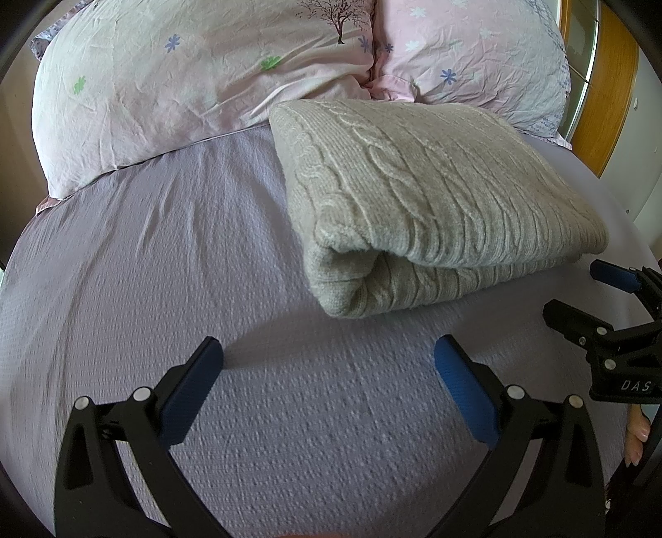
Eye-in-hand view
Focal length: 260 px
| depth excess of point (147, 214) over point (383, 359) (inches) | 2.3 |
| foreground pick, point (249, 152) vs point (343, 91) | point (249, 152) |
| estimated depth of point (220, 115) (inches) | 8.8 |
